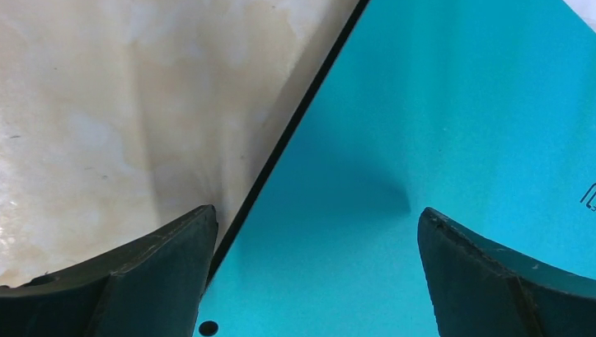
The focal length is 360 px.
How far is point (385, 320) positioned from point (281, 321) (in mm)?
56

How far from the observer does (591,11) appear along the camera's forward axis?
18.0 cm

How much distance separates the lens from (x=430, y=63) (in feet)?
0.493

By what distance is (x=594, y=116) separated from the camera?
0.578 feet

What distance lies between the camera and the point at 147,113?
131mm

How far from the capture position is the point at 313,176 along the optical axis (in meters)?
0.155

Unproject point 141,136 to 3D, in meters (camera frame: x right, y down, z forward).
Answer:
(-0.058, -0.012, 0.133)

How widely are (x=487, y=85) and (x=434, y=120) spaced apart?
0.098ft

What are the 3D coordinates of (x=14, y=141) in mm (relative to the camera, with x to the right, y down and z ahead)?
(-94, -9, 121)

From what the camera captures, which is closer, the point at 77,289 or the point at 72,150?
the point at 77,289

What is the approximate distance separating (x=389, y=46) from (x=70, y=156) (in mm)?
128

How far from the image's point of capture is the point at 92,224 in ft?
0.458

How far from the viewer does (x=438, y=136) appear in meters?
0.161

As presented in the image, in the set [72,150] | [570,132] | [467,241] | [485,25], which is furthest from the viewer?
[570,132]

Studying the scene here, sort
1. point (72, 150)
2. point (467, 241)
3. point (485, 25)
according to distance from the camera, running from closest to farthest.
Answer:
point (467, 241)
point (72, 150)
point (485, 25)

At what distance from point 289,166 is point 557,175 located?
0.474 ft

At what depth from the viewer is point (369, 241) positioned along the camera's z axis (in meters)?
0.169

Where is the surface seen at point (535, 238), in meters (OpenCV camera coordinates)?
(0.132, 0.039, 0.191)

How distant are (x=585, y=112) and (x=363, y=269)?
0.457 feet

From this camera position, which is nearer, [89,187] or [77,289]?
[77,289]

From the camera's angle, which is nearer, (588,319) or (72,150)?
(588,319)

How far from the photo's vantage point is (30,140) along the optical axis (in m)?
0.123

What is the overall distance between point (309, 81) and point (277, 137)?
27mm
